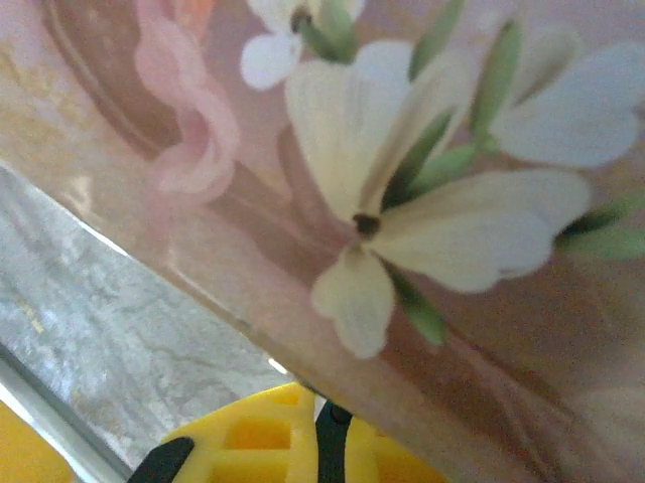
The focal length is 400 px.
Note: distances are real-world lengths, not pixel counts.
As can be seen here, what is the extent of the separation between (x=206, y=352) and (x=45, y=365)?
10.5cm

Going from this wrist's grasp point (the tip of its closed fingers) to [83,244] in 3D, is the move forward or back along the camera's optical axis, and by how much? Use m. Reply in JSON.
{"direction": "forward", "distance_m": 0.094}

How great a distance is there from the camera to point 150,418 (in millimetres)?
193

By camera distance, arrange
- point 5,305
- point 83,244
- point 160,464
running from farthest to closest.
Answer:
point 5,305, point 83,244, point 160,464

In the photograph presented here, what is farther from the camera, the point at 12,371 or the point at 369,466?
the point at 12,371

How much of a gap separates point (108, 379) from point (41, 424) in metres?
0.055

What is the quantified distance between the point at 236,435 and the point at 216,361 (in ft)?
0.381

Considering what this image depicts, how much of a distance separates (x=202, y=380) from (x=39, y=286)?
0.103 meters

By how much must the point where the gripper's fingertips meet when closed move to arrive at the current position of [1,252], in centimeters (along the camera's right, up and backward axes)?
(-17.3, 3.0, -11.4)

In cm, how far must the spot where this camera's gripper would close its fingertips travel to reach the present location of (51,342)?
18.5

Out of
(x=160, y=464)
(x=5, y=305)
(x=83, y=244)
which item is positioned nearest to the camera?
(x=160, y=464)

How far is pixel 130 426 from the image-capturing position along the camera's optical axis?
0.198 metres

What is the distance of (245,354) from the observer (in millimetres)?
170

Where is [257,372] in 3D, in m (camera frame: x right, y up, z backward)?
(-0.029, -0.057, -0.170)

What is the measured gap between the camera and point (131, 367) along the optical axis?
191 mm

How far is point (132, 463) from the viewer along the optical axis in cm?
20.4

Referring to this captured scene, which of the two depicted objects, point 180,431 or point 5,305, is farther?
point 5,305

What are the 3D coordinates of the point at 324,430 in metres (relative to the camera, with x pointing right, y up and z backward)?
(0.000, -0.032, -0.066)

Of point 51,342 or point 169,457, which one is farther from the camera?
point 51,342

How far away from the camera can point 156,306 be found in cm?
18.1

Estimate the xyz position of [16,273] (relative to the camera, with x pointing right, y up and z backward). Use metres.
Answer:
(-0.163, -0.017, -0.206)

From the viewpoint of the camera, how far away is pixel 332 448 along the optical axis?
0.064m

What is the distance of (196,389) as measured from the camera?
181 mm

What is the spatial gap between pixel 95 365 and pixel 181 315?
2.52 inches

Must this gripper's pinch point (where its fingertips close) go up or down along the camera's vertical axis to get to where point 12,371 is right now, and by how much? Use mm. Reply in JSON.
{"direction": "down", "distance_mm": 38}

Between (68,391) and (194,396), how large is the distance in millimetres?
82

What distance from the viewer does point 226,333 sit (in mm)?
171
